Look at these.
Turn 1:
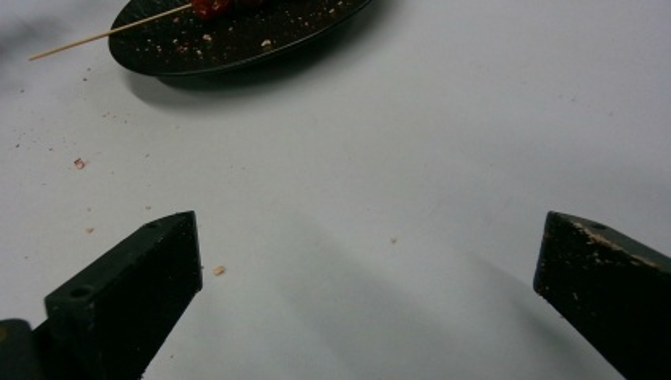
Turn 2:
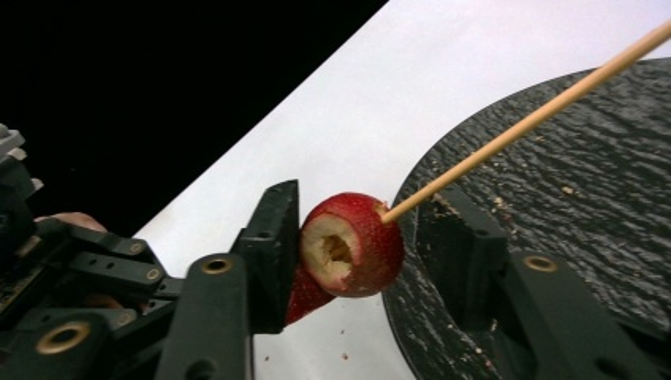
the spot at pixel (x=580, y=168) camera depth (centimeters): 18
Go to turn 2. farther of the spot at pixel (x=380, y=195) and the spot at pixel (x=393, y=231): spot at pixel (x=380, y=195)
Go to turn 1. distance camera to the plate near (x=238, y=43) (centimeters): 21
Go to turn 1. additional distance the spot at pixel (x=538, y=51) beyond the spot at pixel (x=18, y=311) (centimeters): 3
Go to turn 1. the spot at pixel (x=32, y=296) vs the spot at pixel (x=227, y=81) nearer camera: spot at pixel (x=32, y=296)
